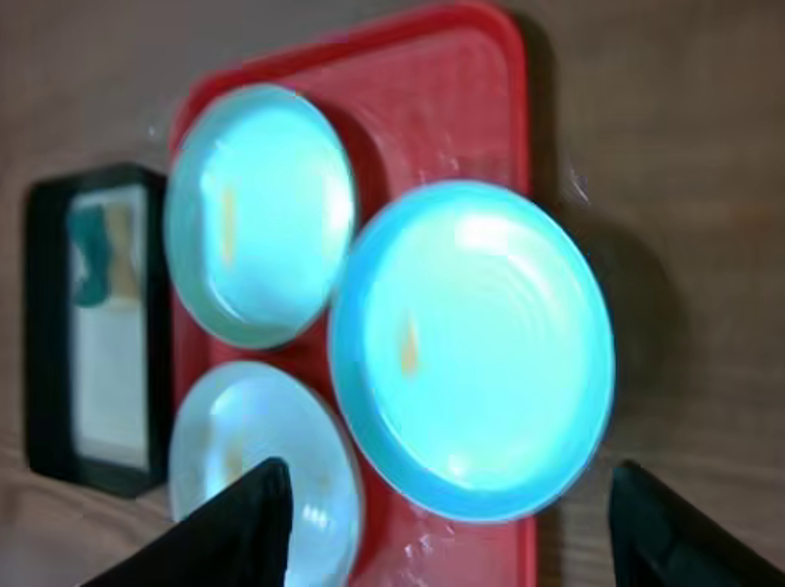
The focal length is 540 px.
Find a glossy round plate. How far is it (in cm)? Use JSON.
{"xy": [472, 337], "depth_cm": 31.5}
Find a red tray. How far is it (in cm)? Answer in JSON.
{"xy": [412, 82], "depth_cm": 34.1}
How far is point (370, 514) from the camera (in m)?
0.353
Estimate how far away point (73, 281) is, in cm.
50.6
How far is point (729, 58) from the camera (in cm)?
26.1
